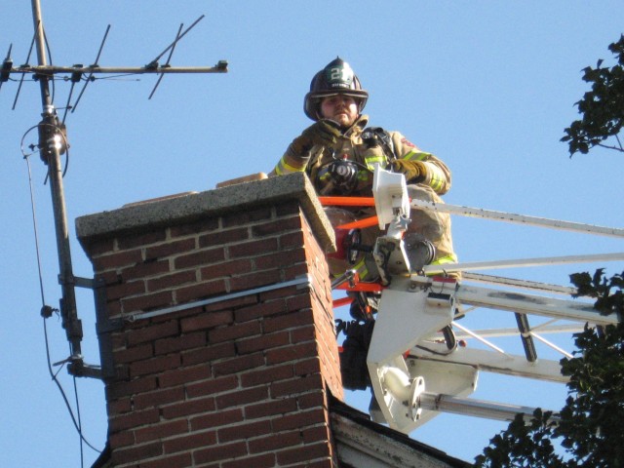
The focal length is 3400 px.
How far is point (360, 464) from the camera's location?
1532cm

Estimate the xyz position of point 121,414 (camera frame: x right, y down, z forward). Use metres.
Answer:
(-0.88, 0.83, 15.66)

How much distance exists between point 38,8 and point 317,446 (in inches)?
184

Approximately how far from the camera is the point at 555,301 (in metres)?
22.5

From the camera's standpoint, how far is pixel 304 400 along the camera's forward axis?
50.1ft

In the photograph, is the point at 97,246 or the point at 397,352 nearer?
the point at 97,246

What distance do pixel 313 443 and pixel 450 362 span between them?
30.7ft

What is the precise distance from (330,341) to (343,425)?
47.5 inches

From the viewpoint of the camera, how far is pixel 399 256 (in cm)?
2270

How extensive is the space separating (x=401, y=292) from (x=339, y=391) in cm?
656

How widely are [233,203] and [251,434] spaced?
1.43 metres

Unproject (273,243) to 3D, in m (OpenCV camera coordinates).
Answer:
(-0.18, 0.04, 16.11)

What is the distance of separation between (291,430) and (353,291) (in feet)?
28.6

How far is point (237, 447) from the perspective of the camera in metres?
15.2

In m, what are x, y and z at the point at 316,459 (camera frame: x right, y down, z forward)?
(0.02, 1.00, 15.02)

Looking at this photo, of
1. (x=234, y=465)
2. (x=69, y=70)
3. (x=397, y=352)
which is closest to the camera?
(x=234, y=465)

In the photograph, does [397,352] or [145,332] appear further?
[397,352]

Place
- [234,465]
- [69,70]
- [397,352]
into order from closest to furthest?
1. [234,465]
2. [69,70]
3. [397,352]

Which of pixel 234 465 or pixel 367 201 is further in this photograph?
pixel 367 201

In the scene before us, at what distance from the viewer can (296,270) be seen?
52.2 feet

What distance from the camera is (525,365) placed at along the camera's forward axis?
24.3 meters

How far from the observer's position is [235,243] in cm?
1616

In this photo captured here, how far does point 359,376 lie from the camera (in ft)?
77.9
